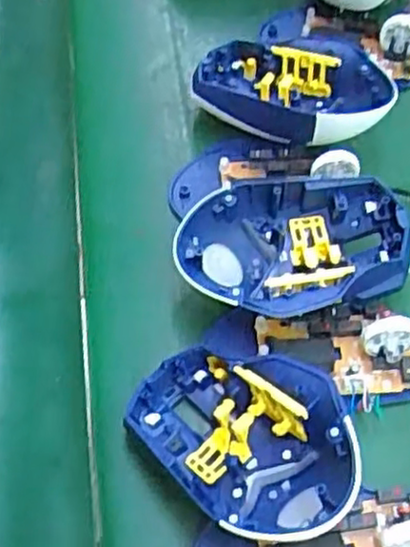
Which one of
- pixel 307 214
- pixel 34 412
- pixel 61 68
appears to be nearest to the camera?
pixel 34 412

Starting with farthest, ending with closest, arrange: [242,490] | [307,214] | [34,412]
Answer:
[307,214] → [34,412] → [242,490]

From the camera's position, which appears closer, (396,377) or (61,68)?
(396,377)

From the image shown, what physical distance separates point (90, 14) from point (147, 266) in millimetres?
212

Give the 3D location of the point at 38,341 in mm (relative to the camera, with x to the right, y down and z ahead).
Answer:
(-83, 34, 362)

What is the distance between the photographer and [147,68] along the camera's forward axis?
1.585ft

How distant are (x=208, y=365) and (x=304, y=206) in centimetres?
10.1

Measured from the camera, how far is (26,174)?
42.1 centimetres

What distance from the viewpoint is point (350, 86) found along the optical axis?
43.9cm

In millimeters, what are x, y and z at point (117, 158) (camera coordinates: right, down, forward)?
(-52, -68, 440)

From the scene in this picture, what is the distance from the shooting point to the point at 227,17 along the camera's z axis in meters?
0.52

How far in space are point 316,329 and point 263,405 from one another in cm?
5.8

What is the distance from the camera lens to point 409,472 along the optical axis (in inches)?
13.17

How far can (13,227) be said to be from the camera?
40.0cm

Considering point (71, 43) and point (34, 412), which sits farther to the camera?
point (71, 43)

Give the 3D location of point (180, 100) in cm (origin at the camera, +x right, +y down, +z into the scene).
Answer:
(-1.5, -10.9, 46.9)

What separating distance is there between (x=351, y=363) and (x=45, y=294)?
0.16m

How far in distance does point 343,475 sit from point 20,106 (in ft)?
0.99

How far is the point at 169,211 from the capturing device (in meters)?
0.42

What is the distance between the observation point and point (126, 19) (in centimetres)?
50.9

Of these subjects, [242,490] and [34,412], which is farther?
[34,412]

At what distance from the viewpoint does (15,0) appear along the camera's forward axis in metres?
0.52

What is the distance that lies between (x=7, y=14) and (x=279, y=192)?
10.19 inches
